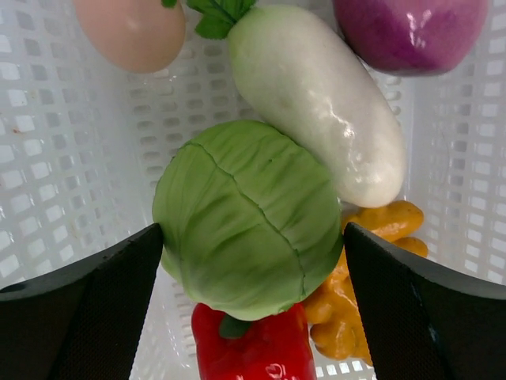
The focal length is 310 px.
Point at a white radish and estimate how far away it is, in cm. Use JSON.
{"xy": [297, 74], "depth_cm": 12.2}
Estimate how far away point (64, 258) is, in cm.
16.2
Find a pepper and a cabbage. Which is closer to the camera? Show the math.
Pepper: pixel (273, 350), depth ≈ 15.8 cm
Cabbage: pixel (247, 211), depth ≈ 11.8 cm
Compare the depths: 11.8 < 15.8
Closer to the camera: cabbage
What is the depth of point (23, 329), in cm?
6.1
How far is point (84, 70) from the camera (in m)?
0.168
